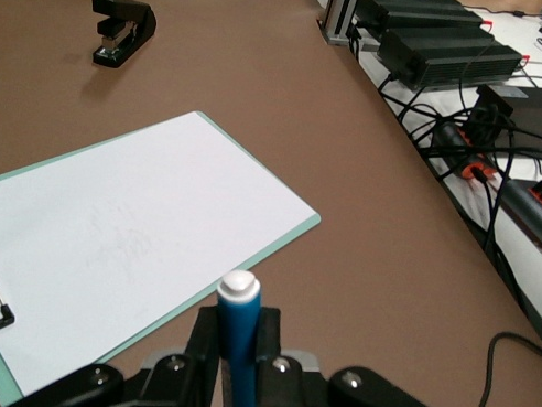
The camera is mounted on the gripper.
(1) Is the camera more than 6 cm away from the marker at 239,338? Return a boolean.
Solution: true
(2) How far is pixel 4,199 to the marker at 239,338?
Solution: roughly 34.1 cm
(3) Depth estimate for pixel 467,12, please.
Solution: roughly 88.8 cm
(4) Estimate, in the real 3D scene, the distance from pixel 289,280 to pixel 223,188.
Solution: roughly 12.7 cm
